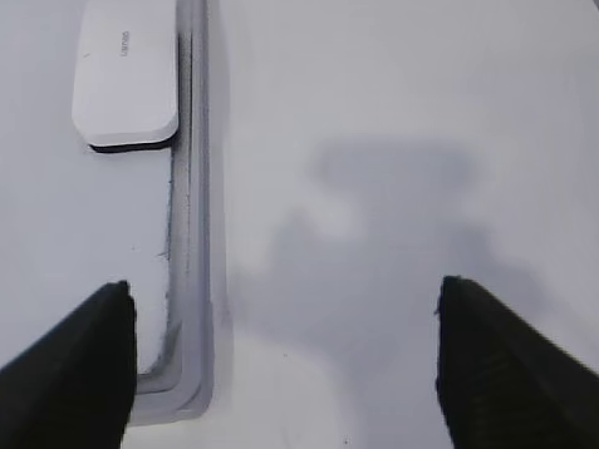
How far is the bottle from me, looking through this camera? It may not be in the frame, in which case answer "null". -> null
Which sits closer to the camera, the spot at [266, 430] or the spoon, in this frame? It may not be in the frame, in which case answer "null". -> null
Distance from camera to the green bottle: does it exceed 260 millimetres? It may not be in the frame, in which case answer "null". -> null
